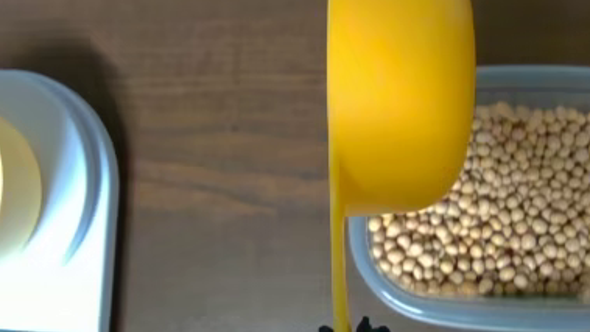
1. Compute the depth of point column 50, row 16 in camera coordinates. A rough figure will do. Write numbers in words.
three hundred seventy millimetres
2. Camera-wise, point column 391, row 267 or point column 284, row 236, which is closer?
point column 391, row 267
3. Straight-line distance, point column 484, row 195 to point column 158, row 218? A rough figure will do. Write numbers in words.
two hundred one millimetres
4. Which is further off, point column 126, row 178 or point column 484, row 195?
point column 126, row 178
